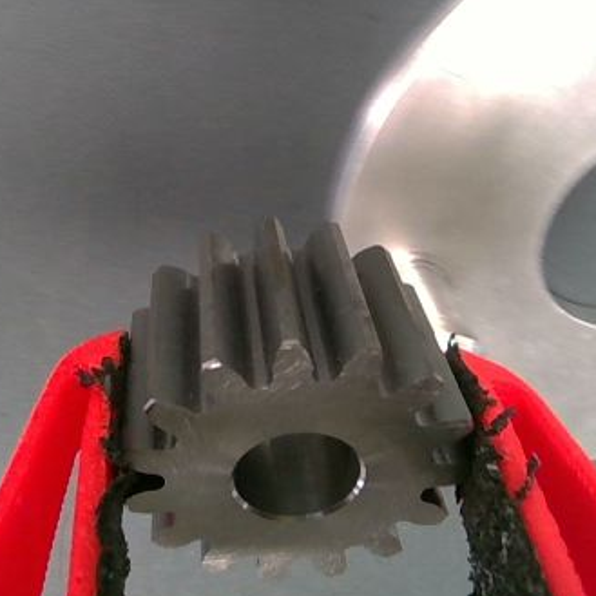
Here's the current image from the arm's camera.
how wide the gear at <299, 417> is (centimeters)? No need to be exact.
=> 4 cm
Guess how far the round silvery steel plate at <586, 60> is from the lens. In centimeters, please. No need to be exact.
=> 13 cm
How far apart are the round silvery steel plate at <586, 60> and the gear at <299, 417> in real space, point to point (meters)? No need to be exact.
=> 0.10 m
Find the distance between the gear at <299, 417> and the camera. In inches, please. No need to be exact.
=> 3 in
